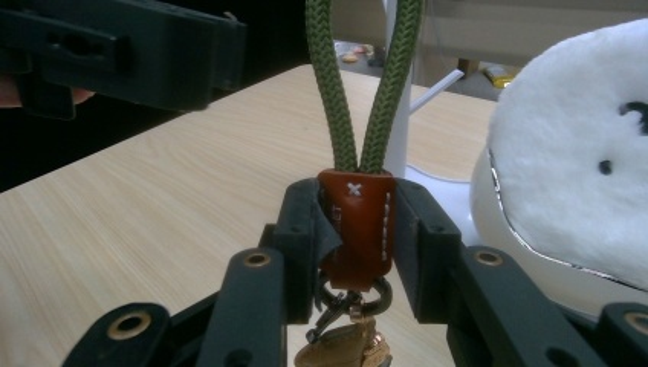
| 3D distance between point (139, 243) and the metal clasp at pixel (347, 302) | 24.2 cm. |
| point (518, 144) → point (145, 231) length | 29.3 cm. |
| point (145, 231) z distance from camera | 29.2 cm. |
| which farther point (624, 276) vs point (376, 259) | Point (624, 276). |
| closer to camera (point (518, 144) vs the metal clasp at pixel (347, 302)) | The metal clasp at pixel (347, 302). |
